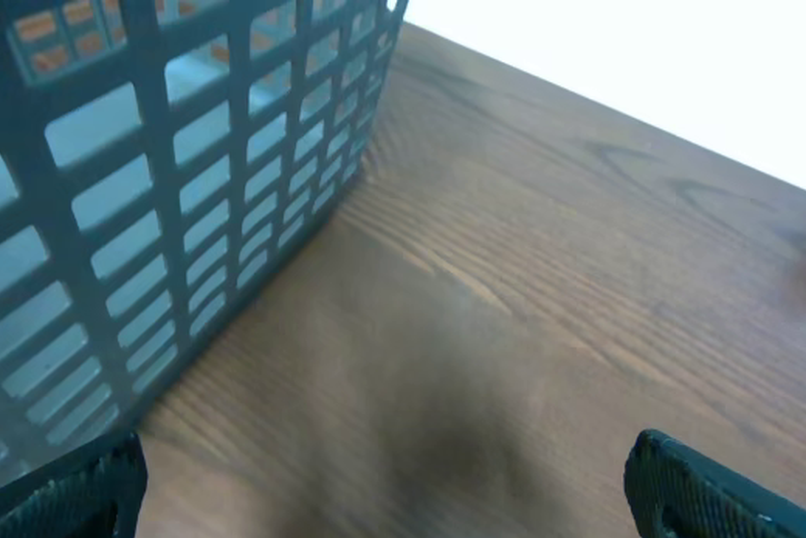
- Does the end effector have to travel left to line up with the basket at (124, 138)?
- yes
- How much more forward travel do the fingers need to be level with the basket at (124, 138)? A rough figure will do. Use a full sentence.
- Measured along the approach axis, the fingertips are short of the basket at (124, 138) by 6 centimeters.
